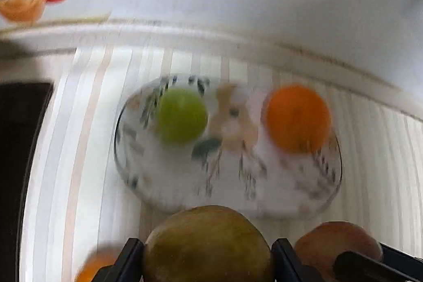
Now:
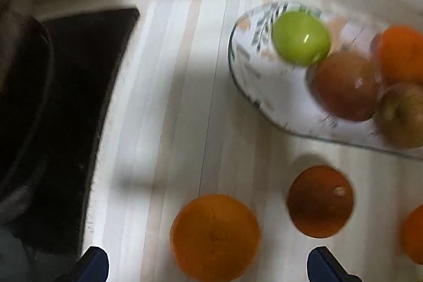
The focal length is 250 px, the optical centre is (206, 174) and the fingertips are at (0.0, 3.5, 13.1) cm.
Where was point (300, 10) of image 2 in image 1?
[189, 82]
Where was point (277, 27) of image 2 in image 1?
[162, 104]
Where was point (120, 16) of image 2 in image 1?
[37, 89]
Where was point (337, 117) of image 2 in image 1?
[208, 188]
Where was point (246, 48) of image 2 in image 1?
[133, 126]
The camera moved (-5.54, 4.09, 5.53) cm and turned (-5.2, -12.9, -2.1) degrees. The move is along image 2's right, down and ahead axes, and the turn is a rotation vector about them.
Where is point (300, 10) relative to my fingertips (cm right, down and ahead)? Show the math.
In image 1: (189, 82)
Lens distortion: too large to triangulate
Depth by eye ≈ 18.4 cm
Right of the camera ≈ 8.7 cm
Down from the camera ≈ -15.2 cm
Offset = (right, down, depth) - fingertips = (8.7, -15.2, 18.4) - (0.0, 3.5, 13.1) = (8.7, -18.7, 5.3) cm
Between the fingers? no
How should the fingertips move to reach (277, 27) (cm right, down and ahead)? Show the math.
In image 1: (162, 104)
Lens distortion: too large to triangulate
Depth by eye ≈ 19.4 cm
Right of the camera ≈ 6.4 cm
Down from the camera ≈ -13.5 cm
Offset = (right, down, depth) - fingertips = (6.4, -13.5, 19.4) - (0.0, 3.5, 13.1) = (6.4, -17.0, 6.3) cm
Between the fingers? no
